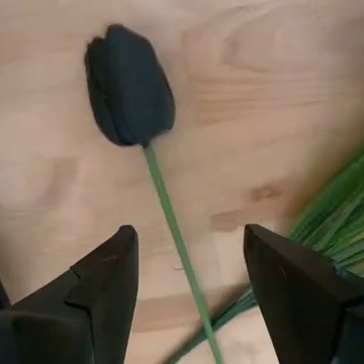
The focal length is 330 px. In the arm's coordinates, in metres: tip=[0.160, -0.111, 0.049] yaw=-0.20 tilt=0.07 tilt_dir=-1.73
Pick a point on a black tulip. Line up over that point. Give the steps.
Black tulip: at (127, 85)
Where the gripper would land: (179, 171)
Offset right in the picture ~ -0.024 m
Offset up in the picture ~ 0.044 m
Picture right, in the arm's axes = (cos(yaw), sin(yaw)) = (cos(-0.20), sin(-0.20)) = (0.980, -0.199)
Picture up, in the arm's axes = (-sin(yaw), cos(yaw)) = (0.199, 0.980)
Move = offset right * picture right + offset up * picture up = -0.024 * (0.980, -0.199) + 0.044 * (0.199, 0.980) = (-0.015, 0.048) m
New position = tip + move = (0.160, -0.111) + (-0.015, 0.048) = (0.145, -0.063) m
Distance to move = sqrt((-0.015)**2 + 0.048**2) = 0.050 m
Lined up before moving (within 0.02 m)? 0.050 >= 0.02, so no
